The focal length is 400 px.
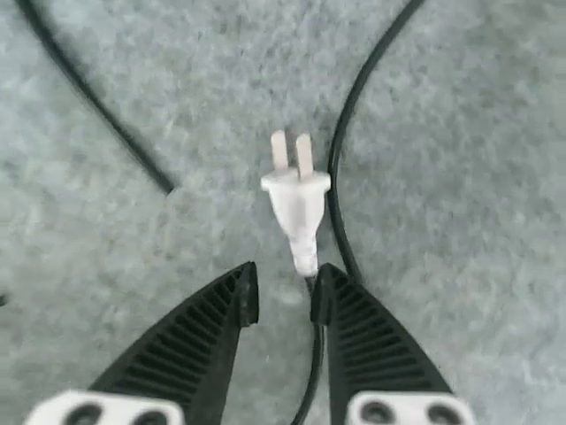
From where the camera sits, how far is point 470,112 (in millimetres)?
159

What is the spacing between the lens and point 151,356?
0.087 metres

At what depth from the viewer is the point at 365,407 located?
0.073 meters

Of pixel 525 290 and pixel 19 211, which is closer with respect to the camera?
pixel 19 211

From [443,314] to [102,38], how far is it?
179 mm

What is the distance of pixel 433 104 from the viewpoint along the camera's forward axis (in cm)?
15.6

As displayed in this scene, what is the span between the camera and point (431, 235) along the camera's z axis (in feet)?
0.565

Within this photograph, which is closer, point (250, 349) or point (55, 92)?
point (55, 92)

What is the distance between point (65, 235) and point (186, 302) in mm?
77

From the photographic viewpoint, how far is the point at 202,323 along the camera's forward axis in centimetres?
10.3

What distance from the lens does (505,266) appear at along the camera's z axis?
0.595ft

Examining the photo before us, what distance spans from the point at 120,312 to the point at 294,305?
0.238 ft

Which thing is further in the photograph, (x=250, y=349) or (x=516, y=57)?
(x=250, y=349)

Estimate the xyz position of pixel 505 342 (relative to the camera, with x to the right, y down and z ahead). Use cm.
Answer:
(10.5, 6.3, 19.5)

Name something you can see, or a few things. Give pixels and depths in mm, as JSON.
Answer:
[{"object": "carpet", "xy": [460, 176], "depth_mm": 166}]

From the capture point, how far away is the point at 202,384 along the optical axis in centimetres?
8.5

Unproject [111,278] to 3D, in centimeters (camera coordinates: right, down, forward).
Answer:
(-7.2, 2.6, 16.1)

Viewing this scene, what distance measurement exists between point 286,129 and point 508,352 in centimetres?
15.6
